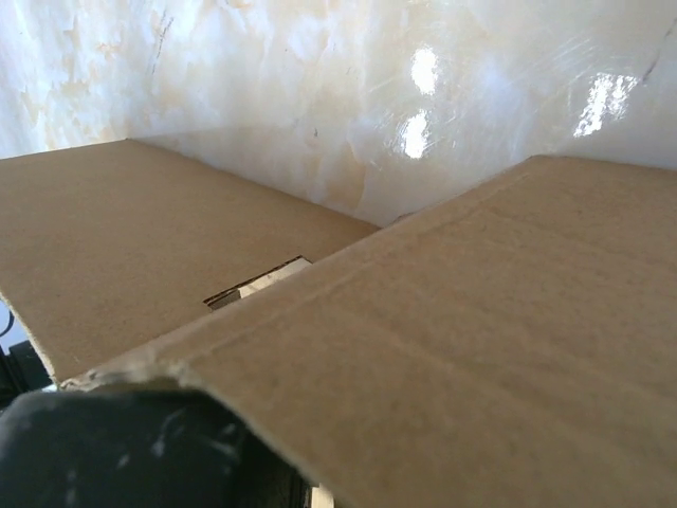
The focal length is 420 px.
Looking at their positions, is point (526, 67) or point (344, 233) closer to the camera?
point (526, 67)

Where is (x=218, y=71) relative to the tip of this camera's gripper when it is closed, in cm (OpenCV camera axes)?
(-4.2, -9.1, 0.8)

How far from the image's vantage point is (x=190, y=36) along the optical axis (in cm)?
16.1

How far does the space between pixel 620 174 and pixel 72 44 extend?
0.952 ft

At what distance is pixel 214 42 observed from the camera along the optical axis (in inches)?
6.04

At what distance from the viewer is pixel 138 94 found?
8.15 inches

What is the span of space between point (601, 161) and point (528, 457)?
2.89 inches

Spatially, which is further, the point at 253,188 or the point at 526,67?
the point at 253,188

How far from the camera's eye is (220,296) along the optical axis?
93mm

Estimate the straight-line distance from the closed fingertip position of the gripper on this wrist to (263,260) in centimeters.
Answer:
4.9

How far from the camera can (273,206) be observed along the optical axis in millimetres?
142

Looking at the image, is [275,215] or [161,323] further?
[275,215]

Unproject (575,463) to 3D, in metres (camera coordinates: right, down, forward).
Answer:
(0.018, 0.015, 0.030)

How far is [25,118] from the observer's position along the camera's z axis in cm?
36.4

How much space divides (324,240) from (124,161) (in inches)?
4.79

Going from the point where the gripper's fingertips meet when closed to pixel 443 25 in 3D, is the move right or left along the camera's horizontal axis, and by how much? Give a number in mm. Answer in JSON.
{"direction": "right", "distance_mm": 28}

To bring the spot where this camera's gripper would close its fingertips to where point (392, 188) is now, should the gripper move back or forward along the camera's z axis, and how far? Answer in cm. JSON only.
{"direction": "back", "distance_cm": 2.9}

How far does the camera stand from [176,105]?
0.186 metres

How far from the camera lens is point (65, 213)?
0.432 feet

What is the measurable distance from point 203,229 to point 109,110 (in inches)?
6.52

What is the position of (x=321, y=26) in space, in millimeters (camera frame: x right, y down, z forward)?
(-5, -66, 118)

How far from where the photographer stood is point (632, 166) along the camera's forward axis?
3.12 inches

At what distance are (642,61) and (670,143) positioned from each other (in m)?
0.016

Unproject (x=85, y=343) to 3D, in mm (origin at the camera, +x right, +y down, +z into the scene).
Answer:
(-49, 17, 80)

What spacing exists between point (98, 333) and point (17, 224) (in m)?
0.069

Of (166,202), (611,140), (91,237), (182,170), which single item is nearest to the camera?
(611,140)

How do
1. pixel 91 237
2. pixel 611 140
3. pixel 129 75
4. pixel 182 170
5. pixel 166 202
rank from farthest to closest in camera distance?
pixel 129 75
pixel 182 170
pixel 166 202
pixel 91 237
pixel 611 140
